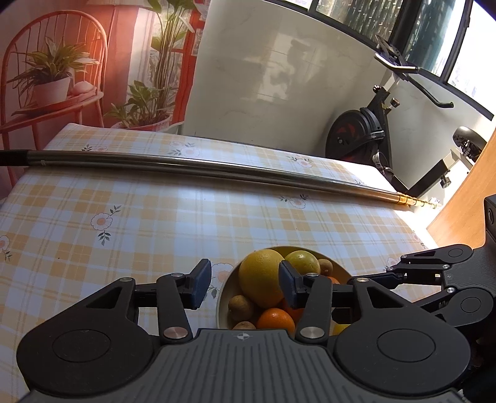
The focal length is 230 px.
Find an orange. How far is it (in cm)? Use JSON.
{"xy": [274, 318], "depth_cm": 20.1}
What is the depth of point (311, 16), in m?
0.986
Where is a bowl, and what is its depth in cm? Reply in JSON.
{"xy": [231, 289], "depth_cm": 23.1}
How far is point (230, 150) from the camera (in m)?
0.484
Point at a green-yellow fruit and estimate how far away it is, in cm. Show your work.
Pixel: (259, 269)
Edges: (260, 249), (260, 307)
Size in the image = 307 - 249 = 58 px
True size ~ 6.0 cm
Depth = focal length * true size / size in the image = 230 * 6.0 / 58 = 23.8 cm
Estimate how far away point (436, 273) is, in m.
0.156
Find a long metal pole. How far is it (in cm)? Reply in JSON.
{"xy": [205, 168], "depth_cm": 37.7}
